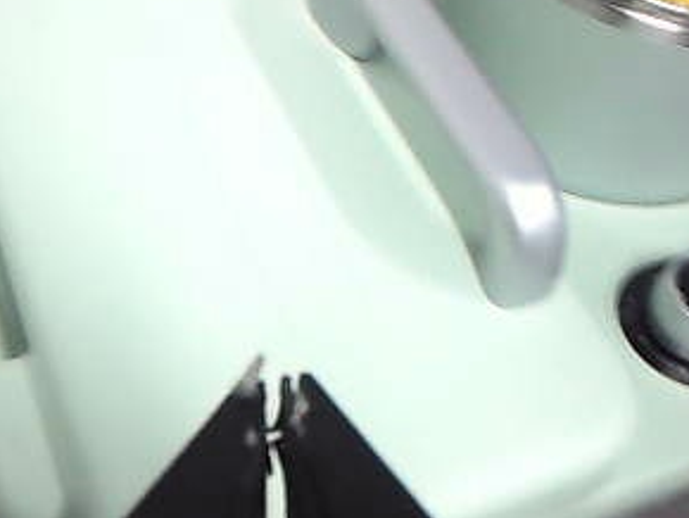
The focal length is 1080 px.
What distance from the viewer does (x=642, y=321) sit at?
0.378 meters

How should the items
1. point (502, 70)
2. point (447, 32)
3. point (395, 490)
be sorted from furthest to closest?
point (502, 70) > point (447, 32) > point (395, 490)

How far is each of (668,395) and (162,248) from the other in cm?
17.3

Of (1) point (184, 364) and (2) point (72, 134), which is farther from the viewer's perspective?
(2) point (72, 134)

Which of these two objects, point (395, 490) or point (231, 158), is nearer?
point (395, 490)

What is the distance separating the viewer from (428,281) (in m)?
0.334

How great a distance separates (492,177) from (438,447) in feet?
0.261

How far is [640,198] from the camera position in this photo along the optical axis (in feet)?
1.355

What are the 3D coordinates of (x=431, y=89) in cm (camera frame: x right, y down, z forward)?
(2.7, -5.3, 33.7)

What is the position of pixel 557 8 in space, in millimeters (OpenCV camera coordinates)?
(70, -83, 355)

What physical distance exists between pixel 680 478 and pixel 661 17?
146 mm

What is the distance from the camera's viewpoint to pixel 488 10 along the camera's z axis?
1.242 ft

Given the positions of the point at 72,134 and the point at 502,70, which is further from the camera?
the point at 502,70

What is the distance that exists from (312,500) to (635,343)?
0.296 meters

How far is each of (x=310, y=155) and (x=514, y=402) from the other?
4.07 inches

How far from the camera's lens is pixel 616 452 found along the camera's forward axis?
32.0 cm

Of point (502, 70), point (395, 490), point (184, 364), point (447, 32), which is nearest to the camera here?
point (395, 490)

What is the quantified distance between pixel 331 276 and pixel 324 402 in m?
0.219

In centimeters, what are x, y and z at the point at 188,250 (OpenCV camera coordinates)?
(-4.7, -0.2, 32.7)

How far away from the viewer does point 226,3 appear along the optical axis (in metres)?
0.394

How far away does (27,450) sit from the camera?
0.962 ft

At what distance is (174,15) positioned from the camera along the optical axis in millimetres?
386

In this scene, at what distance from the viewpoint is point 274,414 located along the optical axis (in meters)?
0.127
